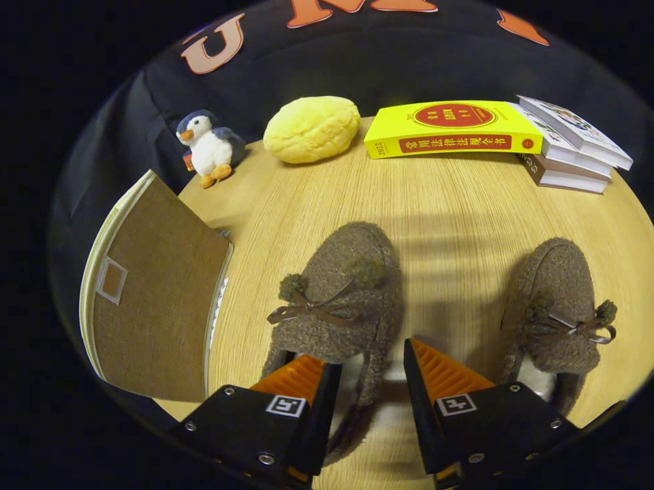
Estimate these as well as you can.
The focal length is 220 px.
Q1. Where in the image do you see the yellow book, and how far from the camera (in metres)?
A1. 453,130, 0.231 meters

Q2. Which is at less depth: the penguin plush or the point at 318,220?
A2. the point at 318,220

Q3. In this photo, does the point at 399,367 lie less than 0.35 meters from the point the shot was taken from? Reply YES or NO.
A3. YES

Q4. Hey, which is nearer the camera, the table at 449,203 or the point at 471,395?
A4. the point at 471,395

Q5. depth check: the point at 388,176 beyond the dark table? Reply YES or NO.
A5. dark table not found

